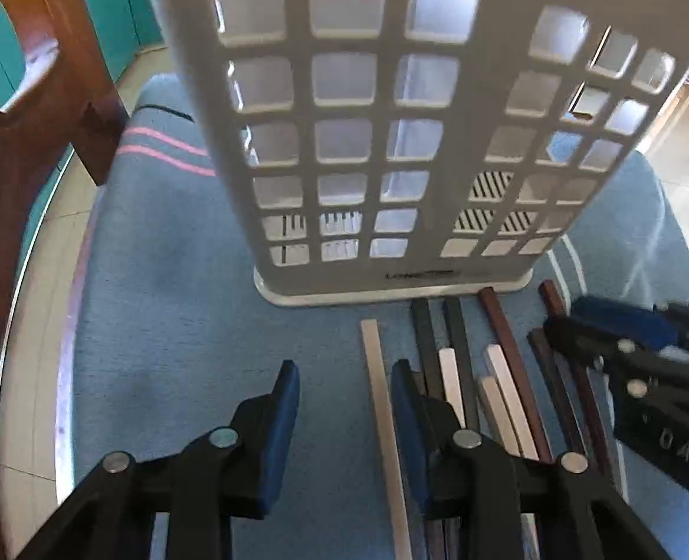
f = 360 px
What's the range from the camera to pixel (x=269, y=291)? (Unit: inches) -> 5.6 inches
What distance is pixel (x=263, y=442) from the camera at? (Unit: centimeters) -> 7.4 centimeters
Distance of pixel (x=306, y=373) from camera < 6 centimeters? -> No
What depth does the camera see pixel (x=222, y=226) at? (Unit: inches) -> 6.2 inches
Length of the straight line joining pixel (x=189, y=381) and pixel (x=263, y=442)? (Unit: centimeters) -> 6.2 centimeters
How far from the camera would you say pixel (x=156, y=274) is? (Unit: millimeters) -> 139 millimeters
